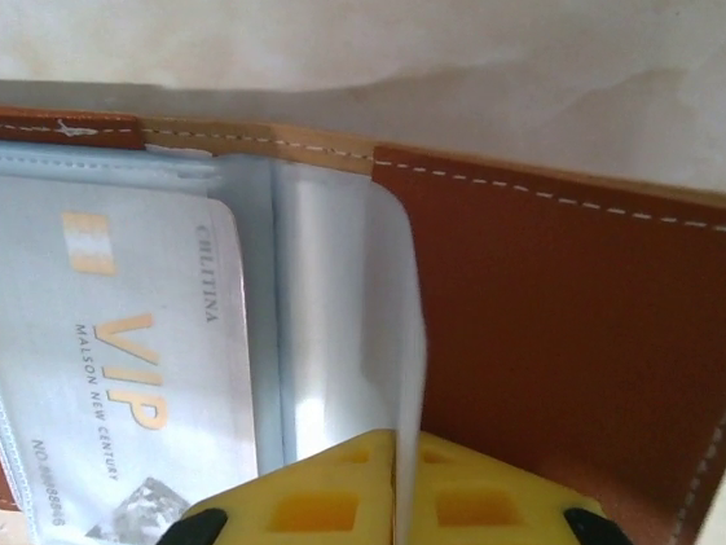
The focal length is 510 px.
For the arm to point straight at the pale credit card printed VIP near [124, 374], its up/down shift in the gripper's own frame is 1 cm up.
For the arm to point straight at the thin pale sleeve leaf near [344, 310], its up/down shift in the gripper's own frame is 2 cm up.
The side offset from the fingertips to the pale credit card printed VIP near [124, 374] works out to 5 cm to the left.
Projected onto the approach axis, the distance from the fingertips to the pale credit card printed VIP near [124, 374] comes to 1 cm.
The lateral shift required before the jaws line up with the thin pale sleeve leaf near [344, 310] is 1 cm to the left.
